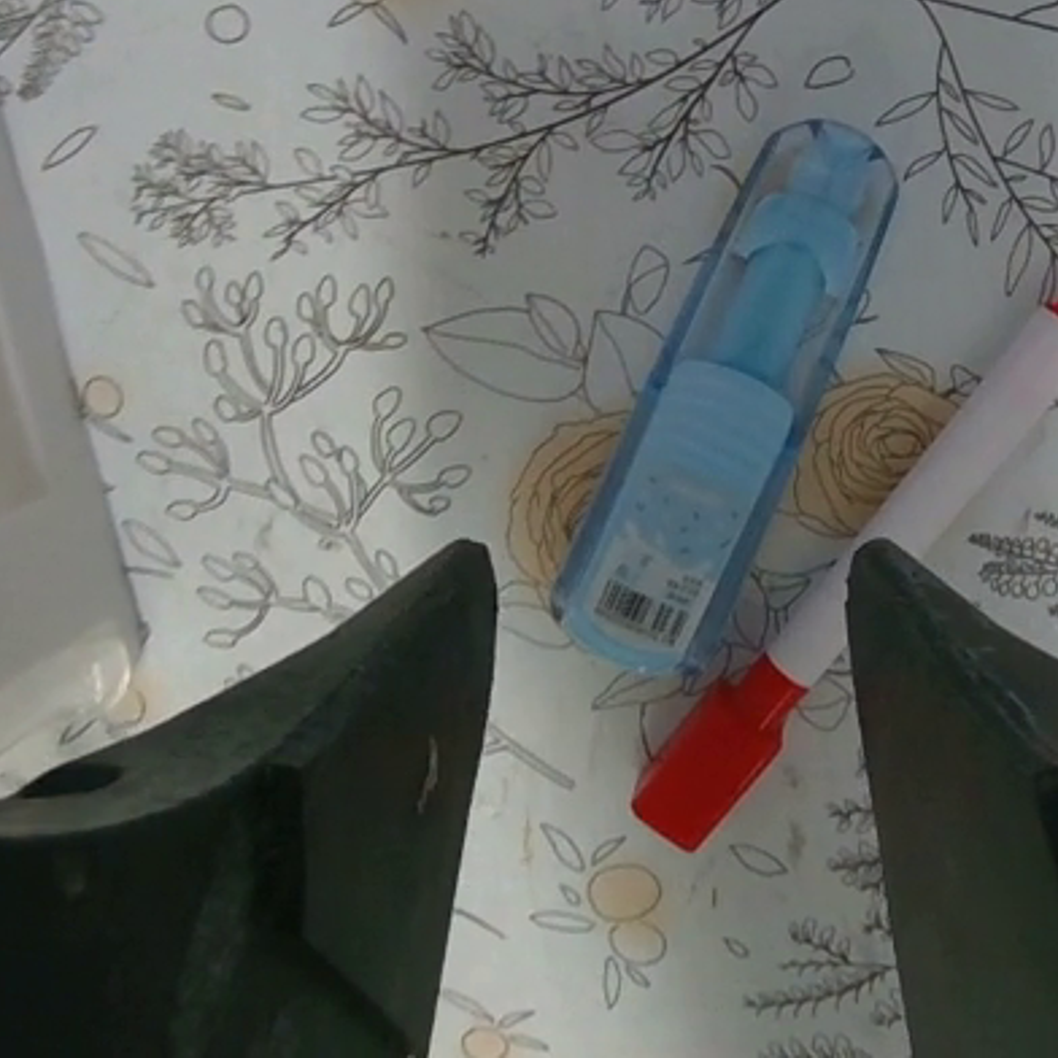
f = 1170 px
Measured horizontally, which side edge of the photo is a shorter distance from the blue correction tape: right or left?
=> Right.
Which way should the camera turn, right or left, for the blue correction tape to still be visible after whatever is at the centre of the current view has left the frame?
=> Right.
